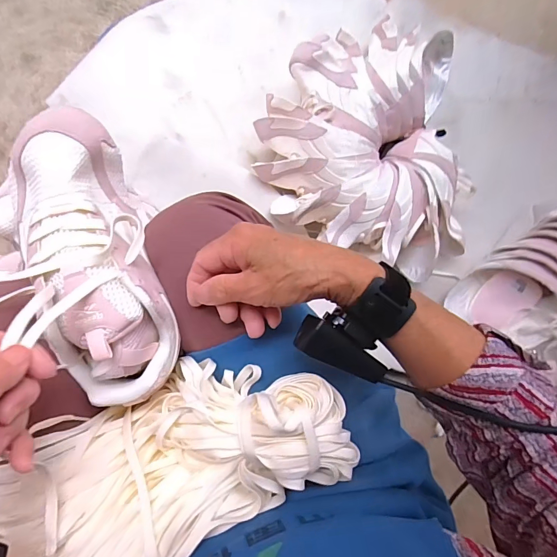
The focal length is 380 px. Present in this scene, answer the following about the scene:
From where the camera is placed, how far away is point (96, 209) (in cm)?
31.3

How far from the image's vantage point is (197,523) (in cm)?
29.7

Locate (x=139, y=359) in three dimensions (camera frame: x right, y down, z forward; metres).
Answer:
(-0.117, 0.069, 0.323)

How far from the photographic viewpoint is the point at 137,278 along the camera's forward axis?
1.003 ft

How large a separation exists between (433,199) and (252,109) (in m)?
0.411

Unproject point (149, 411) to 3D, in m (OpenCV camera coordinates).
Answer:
(-0.118, 0.122, 0.352)

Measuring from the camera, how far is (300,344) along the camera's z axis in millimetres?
288

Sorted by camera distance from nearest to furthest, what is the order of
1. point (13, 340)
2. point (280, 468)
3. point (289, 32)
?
point (13, 340), point (280, 468), point (289, 32)

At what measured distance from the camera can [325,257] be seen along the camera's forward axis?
0.267 meters

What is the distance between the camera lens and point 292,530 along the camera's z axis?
272 millimetres

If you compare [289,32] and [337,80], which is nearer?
[337,80]

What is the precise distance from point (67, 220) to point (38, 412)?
152 mm

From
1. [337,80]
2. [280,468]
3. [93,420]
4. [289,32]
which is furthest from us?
[289,32]

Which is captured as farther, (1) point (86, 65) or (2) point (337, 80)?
(1) point (86, 65)

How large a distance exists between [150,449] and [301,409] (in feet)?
0.474

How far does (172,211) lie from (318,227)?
414 mm

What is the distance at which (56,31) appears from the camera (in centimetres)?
80.7

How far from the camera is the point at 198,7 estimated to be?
83.5 centimetres

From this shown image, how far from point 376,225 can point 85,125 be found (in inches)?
19.02

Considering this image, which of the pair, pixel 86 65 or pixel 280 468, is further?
pixel 86 65

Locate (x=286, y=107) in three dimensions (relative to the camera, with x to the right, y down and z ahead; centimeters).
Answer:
(1.5, -31.0, 69.5)

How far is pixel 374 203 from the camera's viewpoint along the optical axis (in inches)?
25.74

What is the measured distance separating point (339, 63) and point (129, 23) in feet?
1.523
